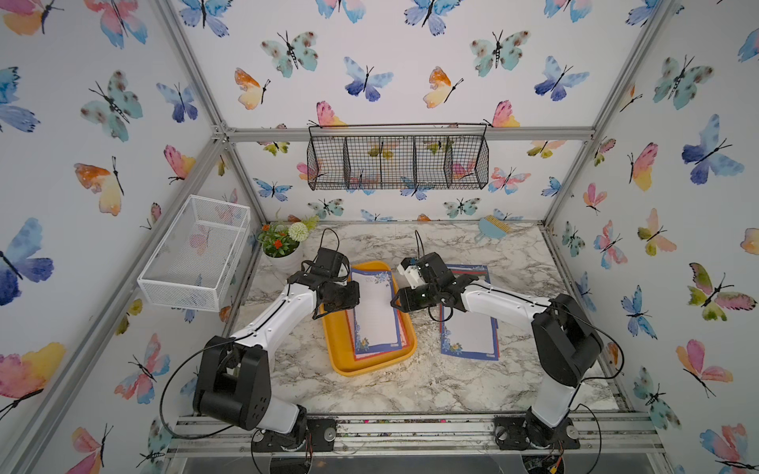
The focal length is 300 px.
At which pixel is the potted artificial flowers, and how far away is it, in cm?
(281, 244), 96.4 cm
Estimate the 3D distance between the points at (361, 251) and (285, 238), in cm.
28.9
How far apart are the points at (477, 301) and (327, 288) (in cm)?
31.8
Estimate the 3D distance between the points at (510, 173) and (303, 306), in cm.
89.7
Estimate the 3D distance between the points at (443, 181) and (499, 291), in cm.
50.9
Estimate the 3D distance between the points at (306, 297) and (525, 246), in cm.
90.5
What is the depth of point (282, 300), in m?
0.554
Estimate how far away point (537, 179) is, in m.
1.116
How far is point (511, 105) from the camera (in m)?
0.909
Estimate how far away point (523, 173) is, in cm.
110.1
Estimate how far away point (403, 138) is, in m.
0.949
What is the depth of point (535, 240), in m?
1.180
